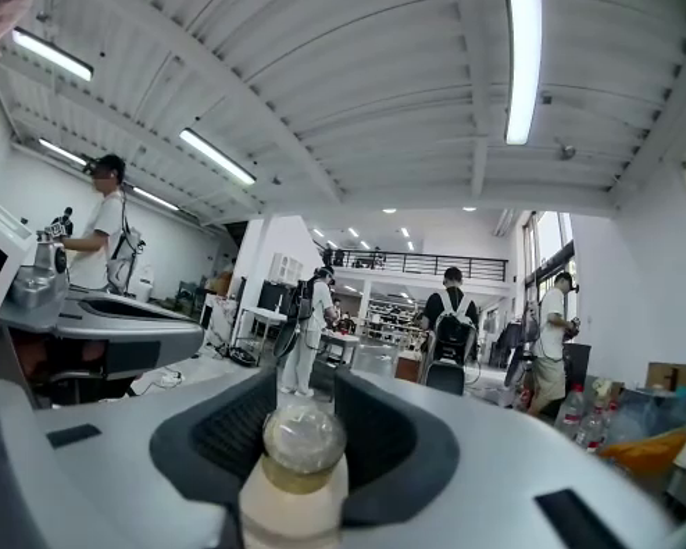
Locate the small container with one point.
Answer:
(302, 462)

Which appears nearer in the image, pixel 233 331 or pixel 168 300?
pixel 233 331

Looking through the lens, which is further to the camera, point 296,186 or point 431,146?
point 296,186

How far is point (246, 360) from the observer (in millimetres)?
2496

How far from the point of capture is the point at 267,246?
143.50 inches

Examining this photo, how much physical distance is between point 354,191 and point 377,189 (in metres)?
0.338

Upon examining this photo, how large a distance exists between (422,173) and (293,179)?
1779 mm

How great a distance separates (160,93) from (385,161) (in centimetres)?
264.8

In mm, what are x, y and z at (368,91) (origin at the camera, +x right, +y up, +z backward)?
(259, 1490, -1351)

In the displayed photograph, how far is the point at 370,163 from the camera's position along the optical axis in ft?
7.451

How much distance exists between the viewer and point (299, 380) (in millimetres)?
2129

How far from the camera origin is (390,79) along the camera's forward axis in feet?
4.001

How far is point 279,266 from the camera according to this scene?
4.500 metres

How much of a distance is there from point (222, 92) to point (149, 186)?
3.650 m

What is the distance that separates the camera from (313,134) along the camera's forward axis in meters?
1.921

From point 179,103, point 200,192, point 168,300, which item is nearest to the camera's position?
point 179,103

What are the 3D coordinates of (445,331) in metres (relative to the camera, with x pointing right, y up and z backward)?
(0.807, -0.450, -1.567)

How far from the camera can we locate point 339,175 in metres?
2.605
